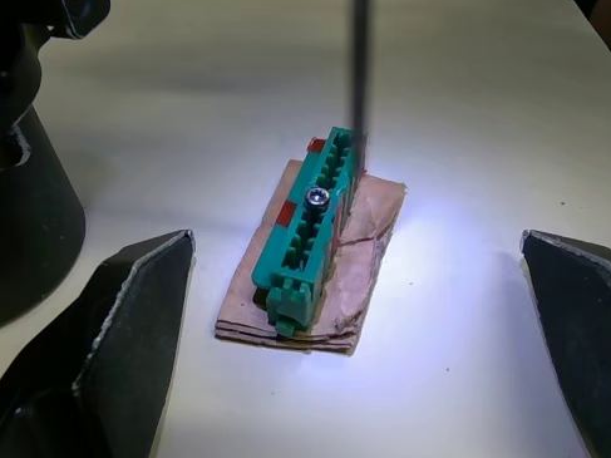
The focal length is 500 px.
Input: So how far away from us is the small green block at column 309, row 227 in this picture (millimetres)? No need to be exact.
Output: 97 millimeters.
Input: How much farther off is the spot at column 504, row 350 than the spot at column 10, row 85 (millimetres)? No need to be exact.
Output: 22 millimeters.
Input: Give the depth of the spot at column 195, row 267 relative to the camera. Give it in millimetres. No need to be exact.
Output: 110 millimeters.
Input: What's the range from the camera to the spot at column 291, row 246 (millimetres)? No need to be exact.
Output: 92 millimeters.
Input: What is the distance between the small green block at column 309, row 227 and the spot at column 504, row 350, measured point to point (millimetres)? No need to be exact.
Output: 46 millimeters.
